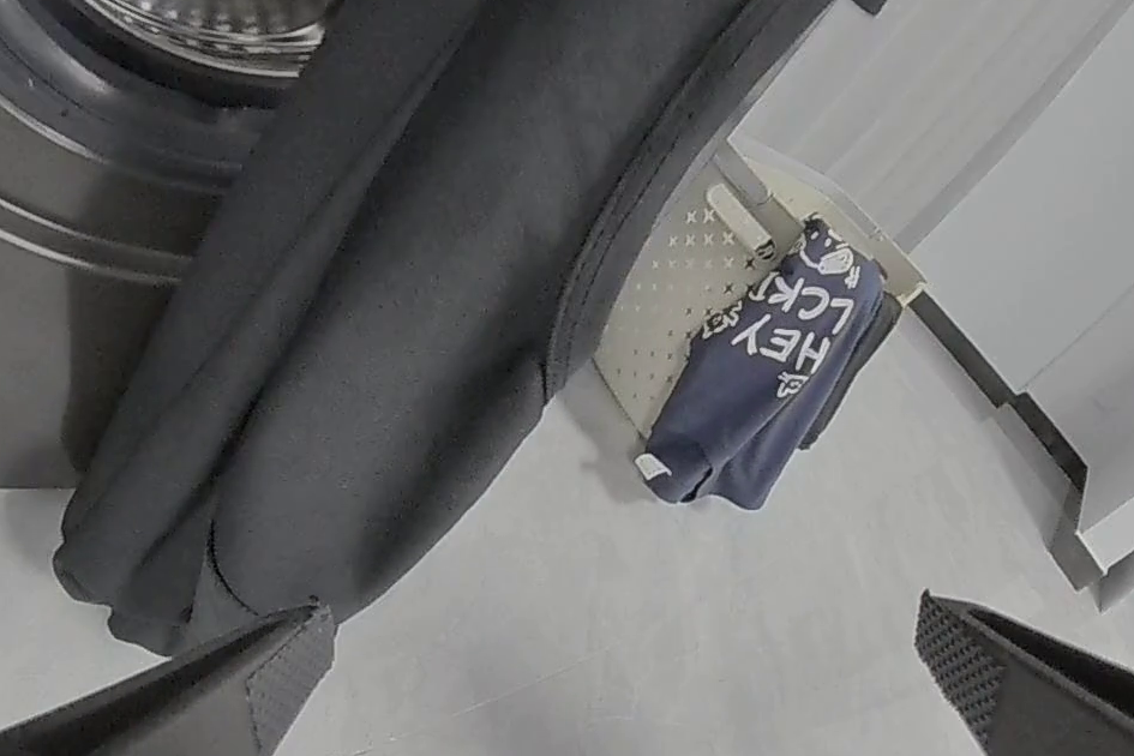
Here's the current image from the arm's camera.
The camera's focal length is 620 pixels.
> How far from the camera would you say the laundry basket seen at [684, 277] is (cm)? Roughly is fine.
74 cm or so.
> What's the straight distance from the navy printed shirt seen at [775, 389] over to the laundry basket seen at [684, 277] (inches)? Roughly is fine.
Roughly 7 in in a straight line.
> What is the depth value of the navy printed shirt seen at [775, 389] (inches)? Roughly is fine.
25 in, roughly.
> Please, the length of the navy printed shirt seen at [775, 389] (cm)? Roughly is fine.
33 cm.
